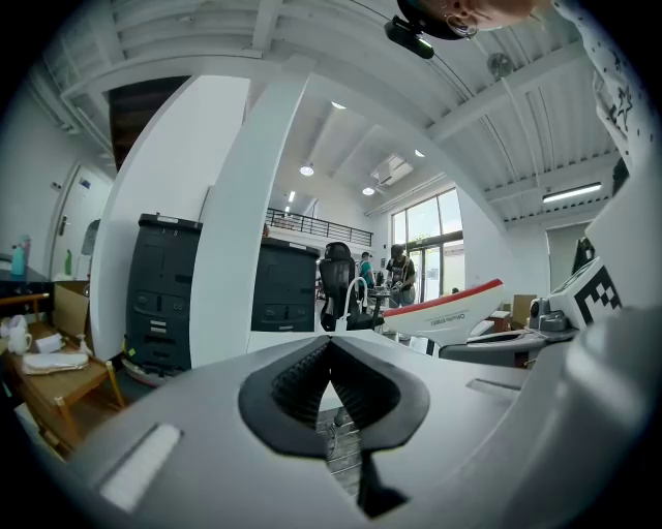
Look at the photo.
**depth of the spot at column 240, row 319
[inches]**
~18.8 inches

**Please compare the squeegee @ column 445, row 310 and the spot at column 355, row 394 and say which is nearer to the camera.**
the spot at column 355, row 394

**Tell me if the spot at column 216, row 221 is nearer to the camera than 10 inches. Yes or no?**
no

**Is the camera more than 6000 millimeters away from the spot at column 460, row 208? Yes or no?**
no

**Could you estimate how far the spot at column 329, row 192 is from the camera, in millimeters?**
~6652 millimeters

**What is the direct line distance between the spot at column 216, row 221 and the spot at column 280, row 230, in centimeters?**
~545.4 centimeters

